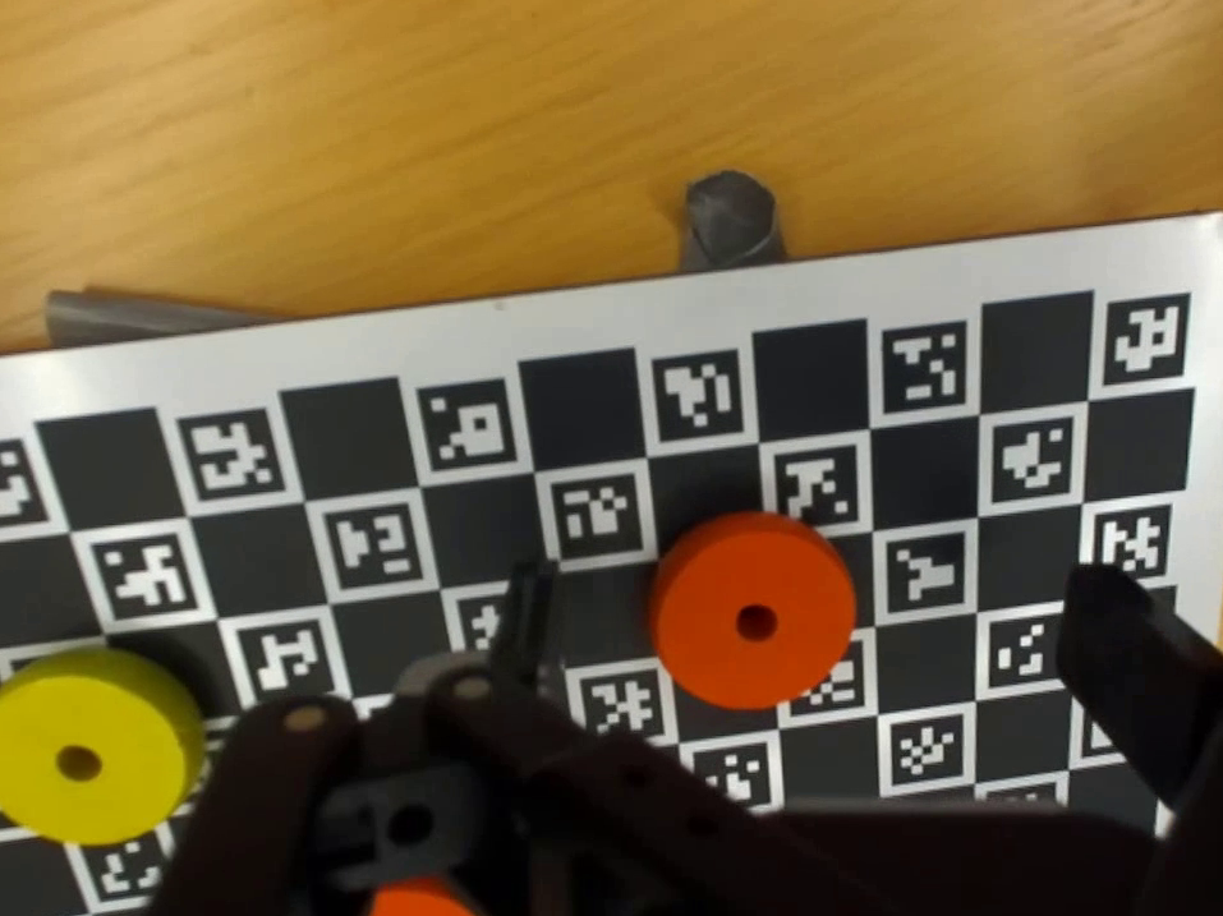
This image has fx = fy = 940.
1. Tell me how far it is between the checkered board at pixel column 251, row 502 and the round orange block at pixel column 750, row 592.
8.8 cm.
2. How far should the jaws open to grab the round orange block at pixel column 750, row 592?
3.6 cm.
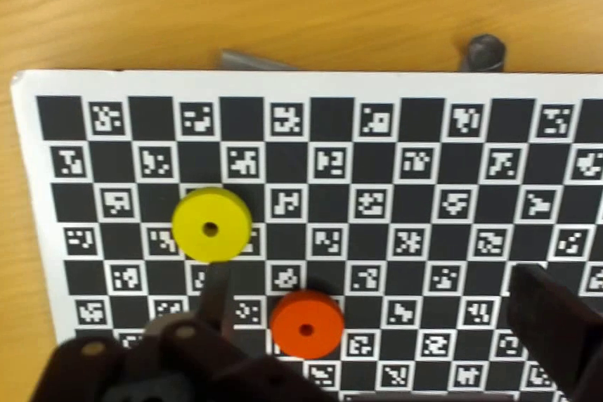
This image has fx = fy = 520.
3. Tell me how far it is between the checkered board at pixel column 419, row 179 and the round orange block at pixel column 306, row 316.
8.6 cm.
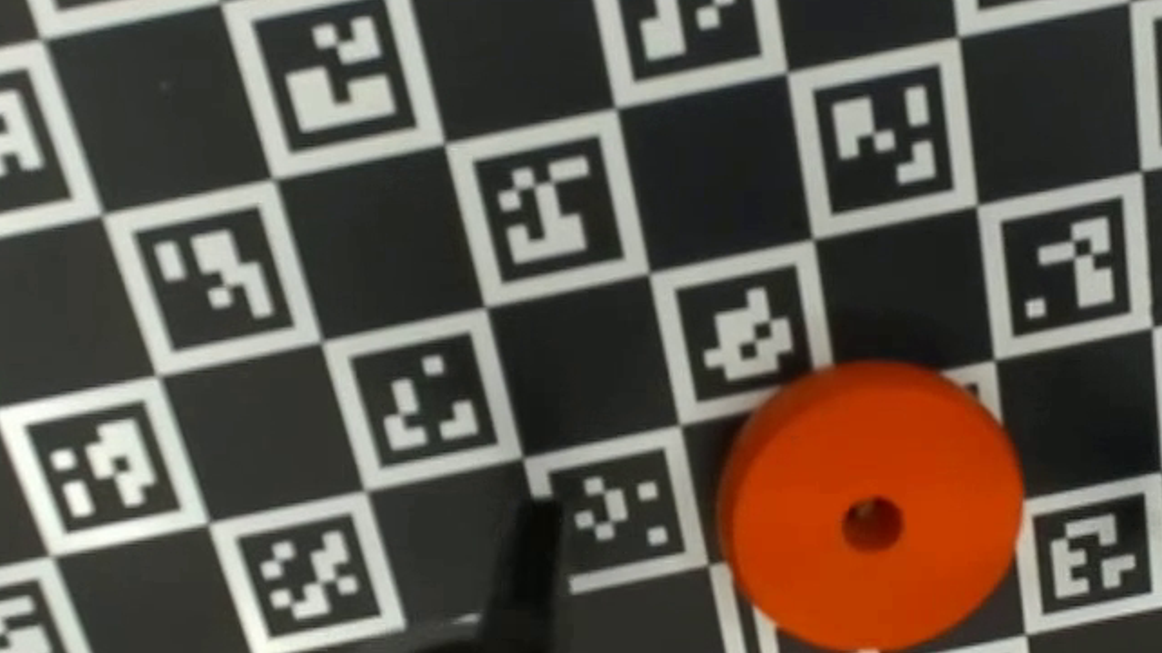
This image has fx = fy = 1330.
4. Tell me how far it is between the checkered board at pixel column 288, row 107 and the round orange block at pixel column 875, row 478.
8.0 cm.
